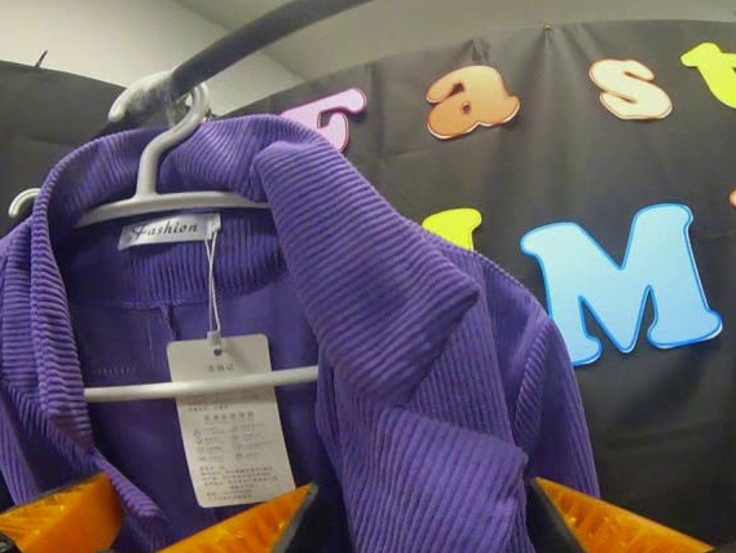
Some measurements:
Depth reading at the surface at (260, 113)? Measure in millimeters. Roughly is fine. Answer in JSON.
Answer: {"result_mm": 1193}
For this image, determine the depth of the surface at (124, 110). Measure in millimeters. Roughly is fine. Answer in JSON.
Answer: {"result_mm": 188}
Less than 100 mm from the camera: is that where the surface at (287, 327) is? Answer in JSON.
Answer: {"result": false}
Let me know the depth of the surface at (549, 377). Measure in millimeters. Roughly is fine. Answer in JSON.
Answer: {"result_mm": 173}
What's the distance from my viewpoint to the surface at (735, 209)? Measure in millimeters. Roughly is fine. Answer in JSON.
Answer: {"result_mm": 553}
Which is closer: the surface at (358, 135), the surface at (458, 292)? Answer in JSON.
Answer: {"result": "surface at (458, 292)"}
